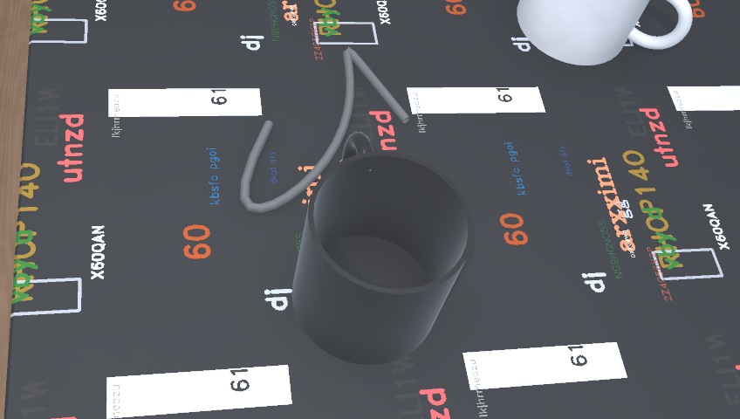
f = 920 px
How far is the spot at pixel [456, 30] from me, looking through this camera in centimeters? Digits only. 71.9
Estimate the camera's range to the spot at pixel [620, 245]. [centimeters] Digits only. 63.2
At what distance from the camera does the spot at pixel [377, 162] appear in centimeters? Digits only. 53.0
What's the depth to the mug at pixel [380, 245] in centimeters? Digits only. 59.6
From the camera, how far is the spot at pixel [379, 203] in centimeters? Digits only. 56.6
How far back from the lens is the spot at pixel [3, 37] in centimeters? Digits only. 176.9
From the mug at pixel [380, 245], how far is the spot at pixel [377, 162] in centimeters? Digits only. 8.3
Estimate the distance between the camera and the spot at pixel [369, 201]. [centimeters] Digits only. 56.3
